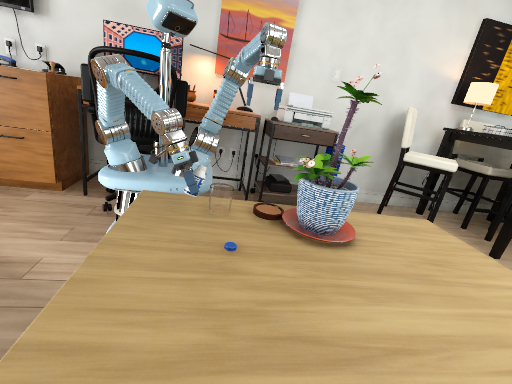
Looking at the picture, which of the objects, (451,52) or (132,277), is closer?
(132,277)

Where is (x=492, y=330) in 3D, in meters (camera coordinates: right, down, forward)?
(0.503, 0.294, 0.553)

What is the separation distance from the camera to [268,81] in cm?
89.2

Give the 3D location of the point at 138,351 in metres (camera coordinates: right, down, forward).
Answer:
(-0.174, 0.236, 0.385)

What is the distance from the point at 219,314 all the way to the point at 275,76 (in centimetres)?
77.3

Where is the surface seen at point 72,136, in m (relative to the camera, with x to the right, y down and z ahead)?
(-1.391, -0.421, 1.973)

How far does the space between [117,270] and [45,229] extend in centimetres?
124.7

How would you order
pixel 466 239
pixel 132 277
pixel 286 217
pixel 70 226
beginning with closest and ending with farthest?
1. pixel 132 277
2. pixel 286 217
3. pixel 70 226
4. pixel 466 239

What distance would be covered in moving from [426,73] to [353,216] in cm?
224.3

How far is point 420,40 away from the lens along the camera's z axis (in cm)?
236.9

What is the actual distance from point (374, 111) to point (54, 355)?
279.4 centimetres

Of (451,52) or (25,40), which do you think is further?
(451,52)

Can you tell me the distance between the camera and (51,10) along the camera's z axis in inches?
75.10

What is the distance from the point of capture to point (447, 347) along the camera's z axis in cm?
48.9

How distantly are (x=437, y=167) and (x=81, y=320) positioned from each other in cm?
260.7

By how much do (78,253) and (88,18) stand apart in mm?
1782

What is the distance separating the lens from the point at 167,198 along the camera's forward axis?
931mm

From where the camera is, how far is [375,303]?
574mm

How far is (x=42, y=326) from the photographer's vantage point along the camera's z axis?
398 mm

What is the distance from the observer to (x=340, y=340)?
0.46 meters

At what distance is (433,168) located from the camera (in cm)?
225.4

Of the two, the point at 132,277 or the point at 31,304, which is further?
the point at 31,304

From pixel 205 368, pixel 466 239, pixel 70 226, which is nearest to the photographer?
pixel 205 368
